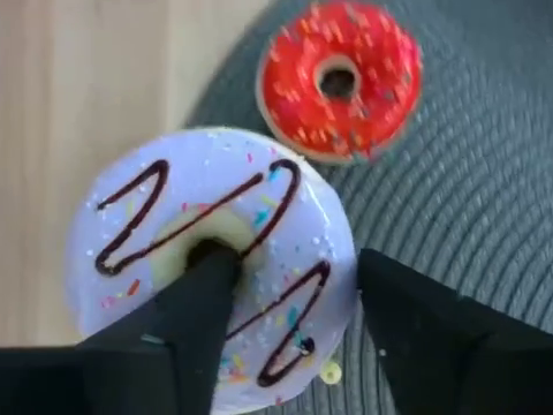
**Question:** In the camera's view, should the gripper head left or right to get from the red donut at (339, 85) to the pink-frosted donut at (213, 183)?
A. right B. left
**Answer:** B

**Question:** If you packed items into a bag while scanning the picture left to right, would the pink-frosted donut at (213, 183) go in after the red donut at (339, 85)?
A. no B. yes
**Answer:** A

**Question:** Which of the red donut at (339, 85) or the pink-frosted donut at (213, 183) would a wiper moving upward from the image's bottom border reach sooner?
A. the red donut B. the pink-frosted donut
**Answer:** B

